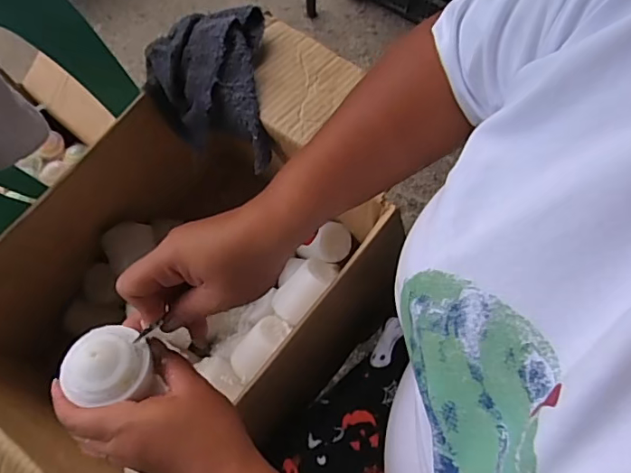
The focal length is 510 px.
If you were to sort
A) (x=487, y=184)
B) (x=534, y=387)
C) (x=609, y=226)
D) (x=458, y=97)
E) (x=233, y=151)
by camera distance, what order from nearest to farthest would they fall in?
(x=609, y=226)
(x=534, y=387)
(x=487, y=184)
(x=458, y=97)
(x=233, y=151)

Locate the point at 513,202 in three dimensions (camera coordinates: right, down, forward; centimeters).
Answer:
(9.2, -1.6, 23.3)

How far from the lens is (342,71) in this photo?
0.556 metres

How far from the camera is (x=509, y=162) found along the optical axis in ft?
0.797

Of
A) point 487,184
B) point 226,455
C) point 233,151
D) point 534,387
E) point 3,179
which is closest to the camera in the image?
point 534,387

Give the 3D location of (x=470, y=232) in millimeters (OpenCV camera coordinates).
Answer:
(76, -2, 247)

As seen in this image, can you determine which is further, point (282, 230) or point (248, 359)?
point (248, 359)

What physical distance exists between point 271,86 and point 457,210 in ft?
1.074

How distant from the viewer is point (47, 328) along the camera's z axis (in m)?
0.609

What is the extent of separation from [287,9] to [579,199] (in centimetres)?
130.6

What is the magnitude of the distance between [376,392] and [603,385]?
27.1cm

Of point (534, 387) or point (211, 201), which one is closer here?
point (534, 387)

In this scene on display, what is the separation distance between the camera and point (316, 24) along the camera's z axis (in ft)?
4.430

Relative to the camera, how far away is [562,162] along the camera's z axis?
0.731 feet

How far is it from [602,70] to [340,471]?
354 mm

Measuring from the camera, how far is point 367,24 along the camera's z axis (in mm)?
1338

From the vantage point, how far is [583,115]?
0.218 meters

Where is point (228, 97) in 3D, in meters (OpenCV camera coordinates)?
(-0.086, -0.139, 0.513)

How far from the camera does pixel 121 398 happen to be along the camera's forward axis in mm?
333

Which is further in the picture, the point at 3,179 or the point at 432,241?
the point at 3,179

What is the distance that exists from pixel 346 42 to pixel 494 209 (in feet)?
3.920

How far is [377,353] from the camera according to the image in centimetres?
46.0

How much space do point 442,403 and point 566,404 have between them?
0.070 m
